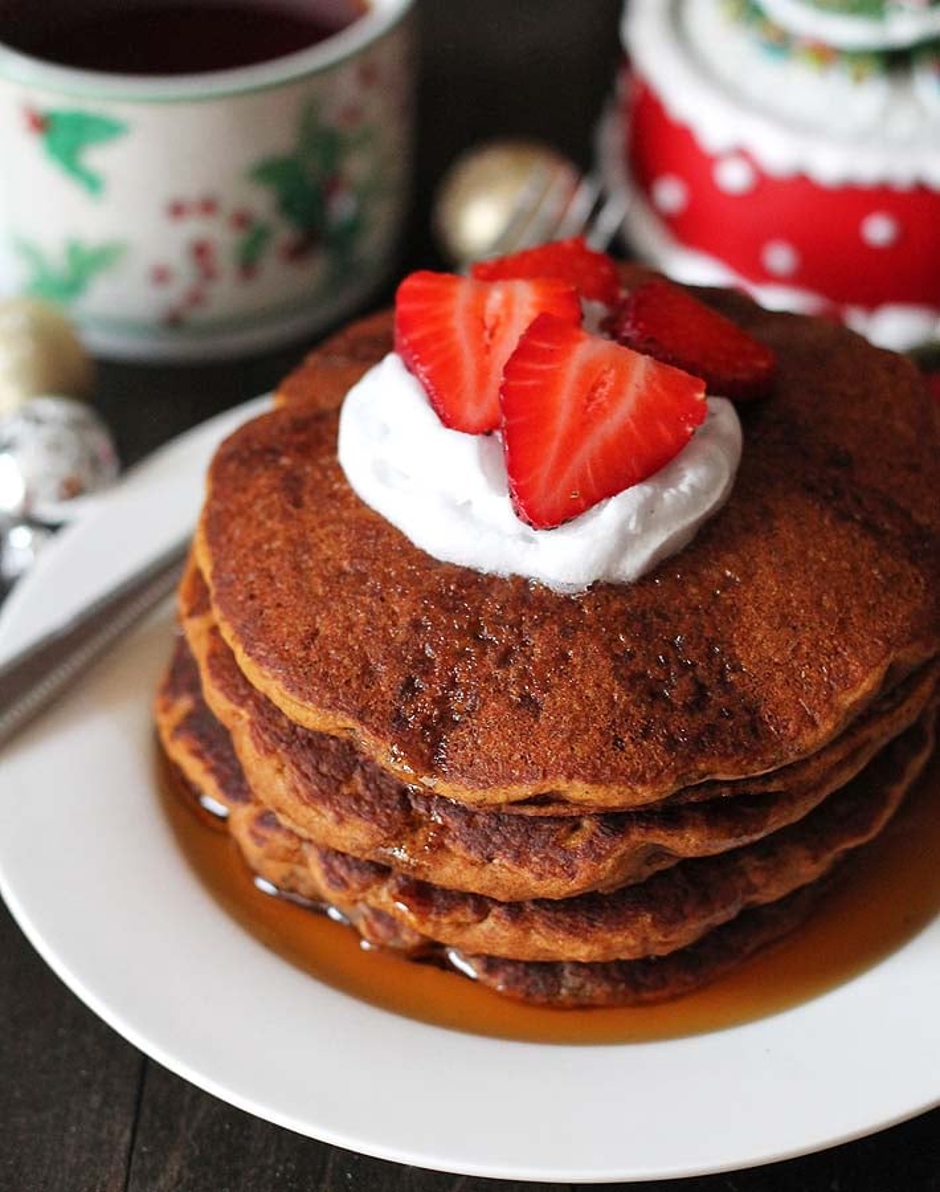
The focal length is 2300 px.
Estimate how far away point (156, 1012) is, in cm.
30.7
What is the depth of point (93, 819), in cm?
33.2
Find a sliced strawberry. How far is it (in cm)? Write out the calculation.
Pixel: (588, 419)
Endpoints: (506, 466), (678, 371)
Span in the image = sqrt((678 - 506)^2 + (466 - 371)^2) = 196 px
Real span: about 2.7 cm
Distance from the camera = focal length * real span / span in the image = 2300 * 2.7 / 196 = 31.7 cm
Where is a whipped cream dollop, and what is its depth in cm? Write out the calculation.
Pixel: (478, 499)
Endpoints: (339, 460), (705, 519)
Span in the image = sqrt((705 - 339)^2 + (519 - 460)^2) = 371 px
Real span: about 5.1 cm
Distance from the camera = focal length * real span / span in the image = 2300 * 5.1 / 371 = 31.6 cm
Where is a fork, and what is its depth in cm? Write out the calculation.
Pixel: (562, 213)
Endpoints: (493, 241), (626, 200)
Span in the image = sqrt((626 - 493)^2 + (241 - 200)^2) = 139 px
Real span: about 2.8 cm
Distance from the camera = focal length * real span / span in the image = 2300 * 2.8 / 139 = 46.3 cm
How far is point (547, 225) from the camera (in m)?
0.450
